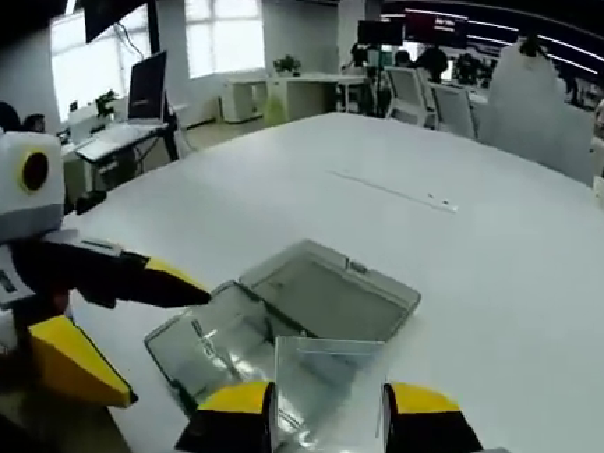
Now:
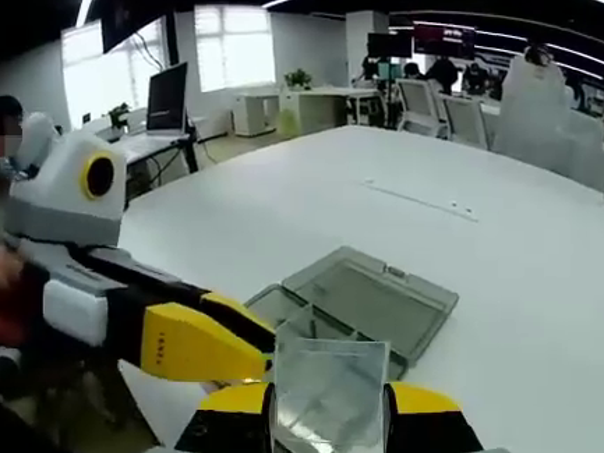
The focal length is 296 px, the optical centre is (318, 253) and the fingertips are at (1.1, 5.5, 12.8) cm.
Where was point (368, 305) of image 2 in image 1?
[328, 302]
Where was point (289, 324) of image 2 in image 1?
[245, 320]
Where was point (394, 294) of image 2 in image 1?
[355, 290]
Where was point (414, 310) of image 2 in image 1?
[376, 307]
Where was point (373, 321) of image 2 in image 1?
[330, 318]
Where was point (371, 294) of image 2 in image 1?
[332, 290]
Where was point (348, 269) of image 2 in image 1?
[310, 263]
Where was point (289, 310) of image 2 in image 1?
[245, 306]
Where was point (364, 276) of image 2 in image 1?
[327, 270]
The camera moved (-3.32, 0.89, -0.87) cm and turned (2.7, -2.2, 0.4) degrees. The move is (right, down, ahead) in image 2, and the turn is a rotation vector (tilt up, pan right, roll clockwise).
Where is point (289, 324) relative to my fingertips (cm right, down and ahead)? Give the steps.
In image 1: (245, 320)
Lens distortion: too large to triangulate
Depth ~ 26.0 cm
Right of the camera = (x - centre x) * depth / focal length = (289 - 318) * 26.0 / 296 = -2.5 cm
Down from the camera = (y - centre y) * depth / focal length = (324 - 253) * 26.0 / 296 = 6.2 cm
From the fingertips = (right, down, depth) - fingertips = (-2.5, 6.2, 26.0) - (1.1, 5.5, 12.8) = (-3.6, 0.7, 13.2) cm
Between the fingers? no
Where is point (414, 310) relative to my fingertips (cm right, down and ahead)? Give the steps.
In image 1: (376, 307)
Lens distortion: too large to triangulate
Depth ~ 31.0 cm
Right of the camera ~ 10.7 cm
Down from the camera ~ 6.2 cm
From the fingertips = (right, down, depth) - fingertips = (10.7, 6.2, 31.0) - (1.1, 5.5, 12.8) = (9.6, 0.7, 18.2) cm
Between the fingers? no
